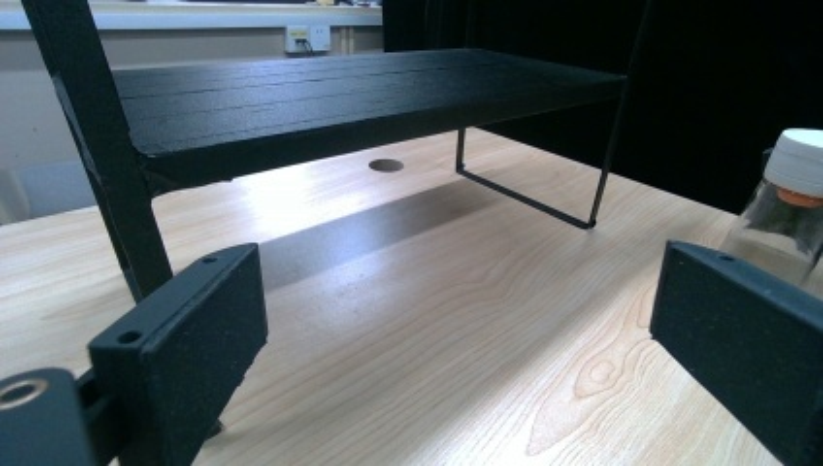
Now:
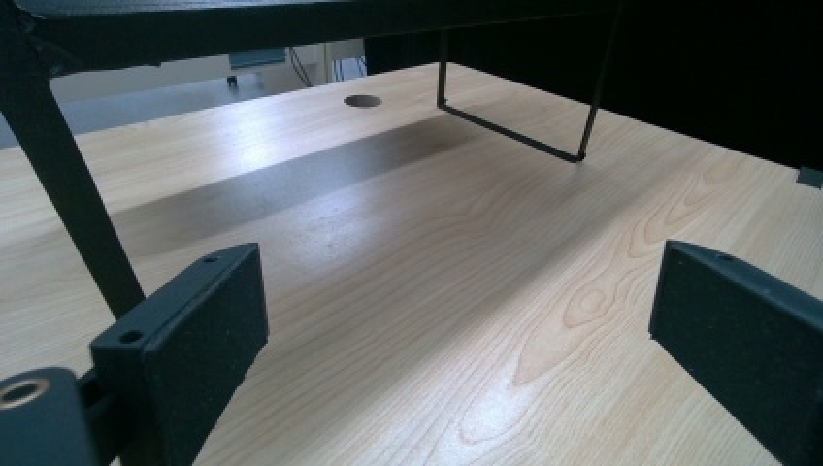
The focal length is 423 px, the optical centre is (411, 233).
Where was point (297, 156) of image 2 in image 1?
[326, 221]
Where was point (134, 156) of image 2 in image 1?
[180, 219]
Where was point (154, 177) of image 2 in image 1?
[197, 241]
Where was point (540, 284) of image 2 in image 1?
[552, 353]
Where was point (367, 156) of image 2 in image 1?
[390, 221]
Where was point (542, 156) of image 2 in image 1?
[555, 222]
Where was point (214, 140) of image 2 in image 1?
[251, 204]
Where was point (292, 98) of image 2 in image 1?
[322, 163]
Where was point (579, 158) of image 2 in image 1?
[590, 224]
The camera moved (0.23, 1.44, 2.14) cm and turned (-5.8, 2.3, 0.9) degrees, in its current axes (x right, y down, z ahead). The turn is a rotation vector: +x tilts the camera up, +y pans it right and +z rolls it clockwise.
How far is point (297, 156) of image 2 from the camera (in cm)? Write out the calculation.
Same point in image 1: (326, 221)
Lens distortion: small
Without the rotation = (326, 221) rotated by (5.8, -2.3, -0.9) degrees = (307, 179)
Shift in y = 179 - 156 = 23 px
Pixels from centre = 179 - 233 = -54 px
Depth = (focal length * move down - pixels from centre * move ahead) / shift = (423 * 1.44 - (-54) * 2.14) / 23 = (609.12 - (-115.56)) / 23 = 724.68 / 23 = 31.5 cm
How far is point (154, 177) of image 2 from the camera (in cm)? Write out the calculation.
Same point in image 1: (197, 241)
Lens distortion: small
Without the rotation = (197, 241) rotated by (5.8, -2.3, -0.9) degrees = (174, 201)
Shift in y = 201 - 177 = 24 px
Pixels from centre = 201 - 233 = -32 px
Depth = (focal length * move down - pixels from centre * move ahead) / shift = (423 * 1.44 - (-32) * 2.14) / 24 = (609.12 - (-68.48)) / 24 = 677.6 / 24 = 28.2 cm
